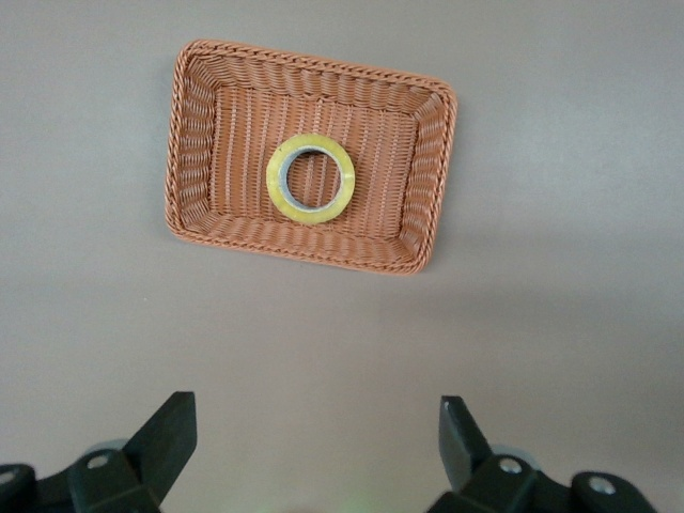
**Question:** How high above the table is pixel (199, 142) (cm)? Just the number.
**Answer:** 2.4

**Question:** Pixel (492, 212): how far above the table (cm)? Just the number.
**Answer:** 0.0

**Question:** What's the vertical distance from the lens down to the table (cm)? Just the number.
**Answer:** 58.5

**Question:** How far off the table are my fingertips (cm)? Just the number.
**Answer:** 43.5

